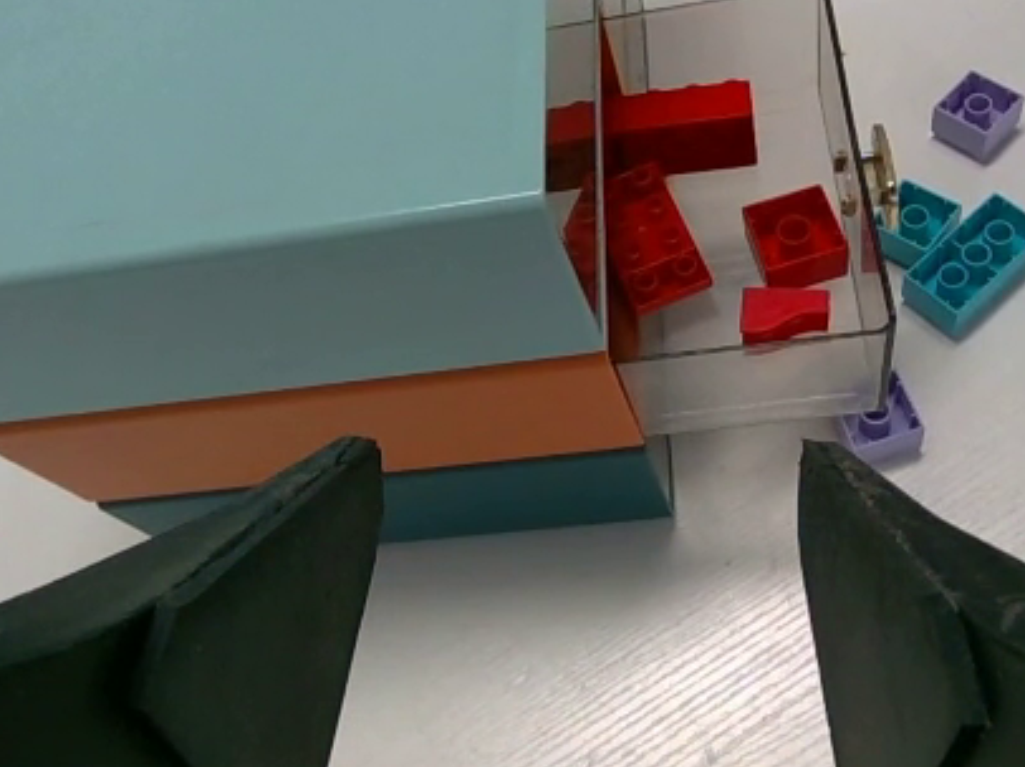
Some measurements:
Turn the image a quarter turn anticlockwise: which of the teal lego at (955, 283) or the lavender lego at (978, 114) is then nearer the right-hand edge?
the teal lego

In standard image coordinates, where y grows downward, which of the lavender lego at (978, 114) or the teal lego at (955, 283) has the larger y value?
the teal lego

